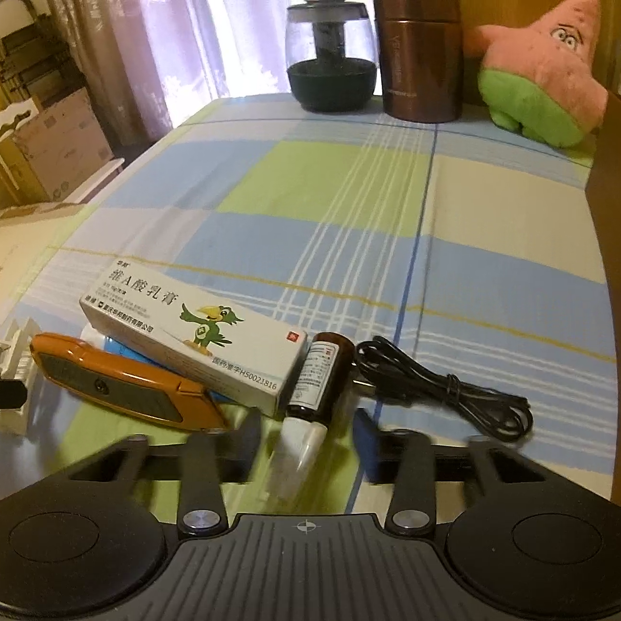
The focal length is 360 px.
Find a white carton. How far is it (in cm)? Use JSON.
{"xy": [244, 354], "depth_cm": 16.6}
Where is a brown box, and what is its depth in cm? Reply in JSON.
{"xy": [56, 152], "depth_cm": 107.8}
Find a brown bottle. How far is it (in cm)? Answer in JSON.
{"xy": [419, 33], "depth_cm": 28.9}
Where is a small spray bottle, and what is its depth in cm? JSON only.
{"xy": [324, 376], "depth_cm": 16.7}
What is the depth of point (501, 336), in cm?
18.9
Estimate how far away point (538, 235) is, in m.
0.235
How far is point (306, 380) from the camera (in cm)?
16.7
